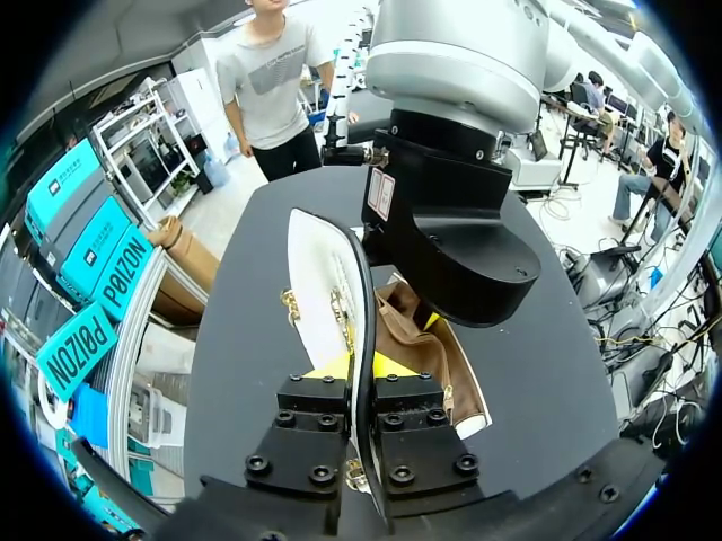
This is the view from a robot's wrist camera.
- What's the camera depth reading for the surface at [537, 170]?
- About 134.5 centimetres.
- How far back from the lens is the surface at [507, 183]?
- About 10.9 centimetres.
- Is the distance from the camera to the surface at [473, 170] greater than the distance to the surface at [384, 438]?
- Yes.
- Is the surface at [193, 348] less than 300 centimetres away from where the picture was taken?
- Yes.
